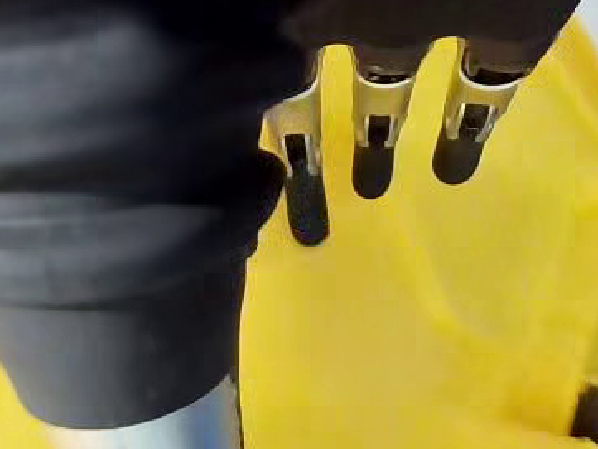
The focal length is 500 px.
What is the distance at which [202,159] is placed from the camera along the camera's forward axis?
2.09 inches

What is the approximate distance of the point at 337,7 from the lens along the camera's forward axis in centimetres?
6.7

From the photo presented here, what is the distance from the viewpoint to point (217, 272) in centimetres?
5.8

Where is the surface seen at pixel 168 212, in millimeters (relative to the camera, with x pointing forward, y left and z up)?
(52, 14, 1)

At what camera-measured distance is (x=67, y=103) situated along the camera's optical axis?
0.046m

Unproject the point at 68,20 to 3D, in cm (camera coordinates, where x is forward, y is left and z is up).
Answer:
(4.5, 1.9, 1.7)

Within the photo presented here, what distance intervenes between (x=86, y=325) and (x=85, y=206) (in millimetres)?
13

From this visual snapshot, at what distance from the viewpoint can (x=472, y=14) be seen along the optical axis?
7.7 cm

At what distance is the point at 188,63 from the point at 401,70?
0.291 feet

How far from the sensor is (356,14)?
0.235 ft

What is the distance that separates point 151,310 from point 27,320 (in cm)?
1.3

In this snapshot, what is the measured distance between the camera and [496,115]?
0.147 metres

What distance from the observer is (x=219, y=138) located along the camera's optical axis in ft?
0.177

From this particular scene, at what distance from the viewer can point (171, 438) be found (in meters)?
0.057

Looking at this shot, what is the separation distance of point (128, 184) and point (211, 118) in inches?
0.42

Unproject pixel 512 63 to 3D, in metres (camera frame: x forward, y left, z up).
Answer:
(0.110, -0.044, 0.033)
